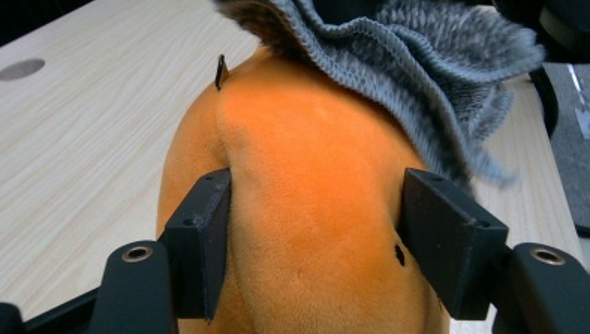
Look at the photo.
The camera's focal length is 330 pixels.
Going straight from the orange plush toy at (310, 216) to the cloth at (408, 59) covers 7.6 centimetres.
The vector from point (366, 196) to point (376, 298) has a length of 2.3 centimetres.
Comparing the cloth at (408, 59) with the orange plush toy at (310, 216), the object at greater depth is the cloth.
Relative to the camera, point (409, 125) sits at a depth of 11.6 centimetres.
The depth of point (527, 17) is 30.0 centimetres.
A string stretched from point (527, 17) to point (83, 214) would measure 40.1 centimetres.
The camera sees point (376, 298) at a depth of 7.2 centimetres.
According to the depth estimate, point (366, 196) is 8.0 centimetres from the camera.
